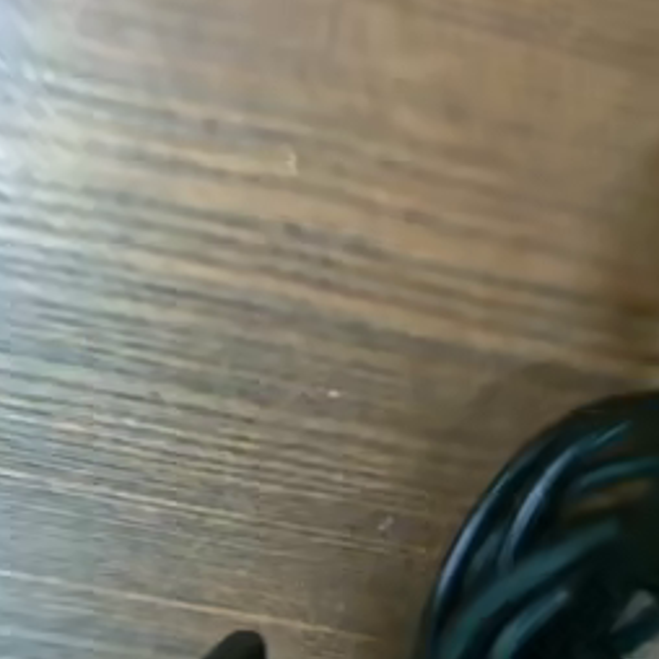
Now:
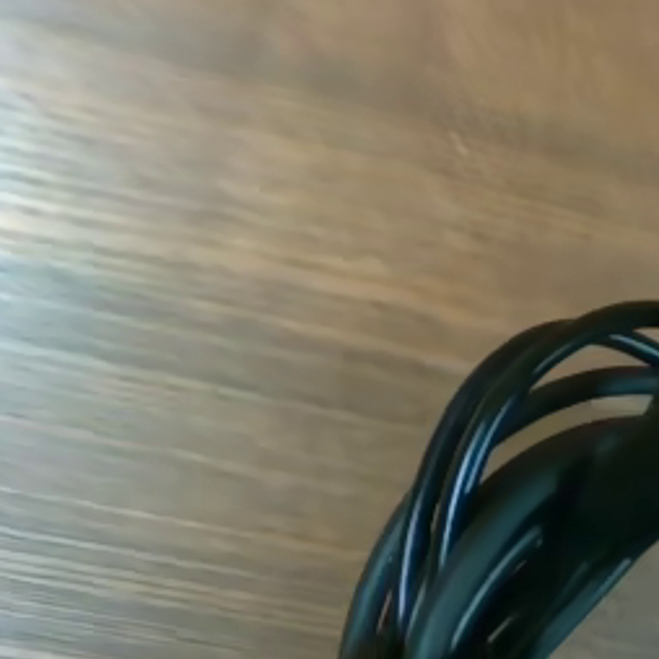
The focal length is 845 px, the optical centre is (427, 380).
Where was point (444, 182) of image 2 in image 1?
[387, 19]
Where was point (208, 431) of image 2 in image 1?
[21, 432]
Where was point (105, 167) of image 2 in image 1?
out of view
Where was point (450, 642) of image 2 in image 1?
on the gripper
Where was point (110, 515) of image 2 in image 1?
out of view
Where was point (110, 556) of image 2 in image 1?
out of view
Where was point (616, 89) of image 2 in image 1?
out of view
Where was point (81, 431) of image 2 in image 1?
out of view
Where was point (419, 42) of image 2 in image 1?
out of view
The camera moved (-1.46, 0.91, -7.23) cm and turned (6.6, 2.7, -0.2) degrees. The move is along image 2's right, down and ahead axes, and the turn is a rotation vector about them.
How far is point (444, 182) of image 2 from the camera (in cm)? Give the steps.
Match in image 1: (387, 19)
Lens distortion: small
With the camera's turn undone = (387, 19) rotated by (-6.6, -2.7, 0.2) degrees = (350, 128)
Shift in x = 350 − 444 = -94 px
Pixels from centre = 350 − 427 = -77 px
Depth = (focal length × move right − pixels from centre × move ahead) ÷ shift = (845 × (-1.46) − (-77) × (-7.23)) ÷ (-94) = (-1233.7 − 556.71) ÷ (-94) = -1790.41 ÷ (-94) = 19.0 cm
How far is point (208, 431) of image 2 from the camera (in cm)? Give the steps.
Match in image 1: (21, 432)
Lens distortion: small
With the camera's turn undone = (21, 432) rotated by (-6.6, -2.7, 0.2) degrees = (-36, 532)
Shift in x = -36 − 208 = -244 px
Pixels from centre = -36 − 427 = -463 px
Depth = (focal length × move right − pixels from centre × move ahead) ÷ shift = (845 × (-1.46) − (-463) × (-7.23)) ÷ (-244) = (-1233.7 − 3347.49) ÷ (-244) = -4581.19 ÷ (-244) = 18.8 cm
